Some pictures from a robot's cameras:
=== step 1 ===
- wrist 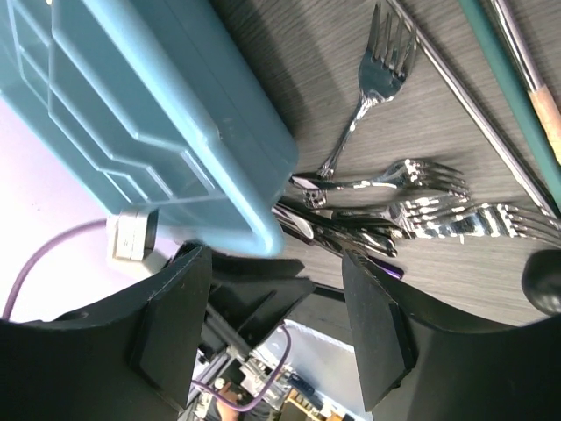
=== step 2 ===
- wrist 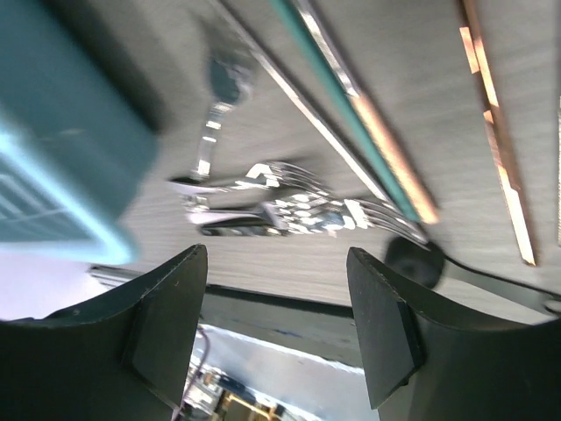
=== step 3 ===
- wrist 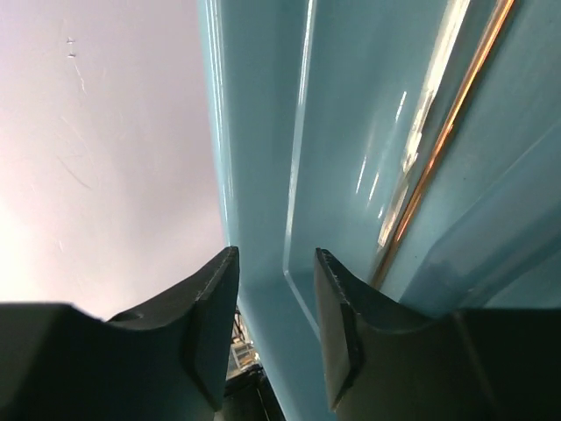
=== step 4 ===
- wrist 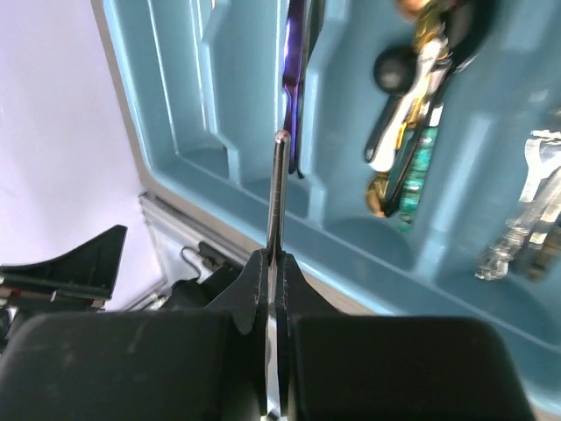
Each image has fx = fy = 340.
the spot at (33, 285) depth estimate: 32.1 centimetres
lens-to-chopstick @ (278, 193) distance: 11.8 centimetres
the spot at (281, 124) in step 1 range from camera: 24.7 centimetres
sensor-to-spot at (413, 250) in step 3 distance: 18.6 centimetres
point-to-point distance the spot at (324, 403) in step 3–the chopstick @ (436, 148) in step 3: 16.5 centimetres
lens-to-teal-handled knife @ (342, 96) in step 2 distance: 15.3 centimetres
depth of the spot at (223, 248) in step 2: 34.4 centimetres
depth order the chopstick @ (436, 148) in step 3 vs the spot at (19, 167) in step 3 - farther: the spot at (19, 167) in step 3
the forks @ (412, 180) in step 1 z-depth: 22.1 centimetres
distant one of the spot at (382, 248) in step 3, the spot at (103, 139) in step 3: the spot at (103, 139) in step 3
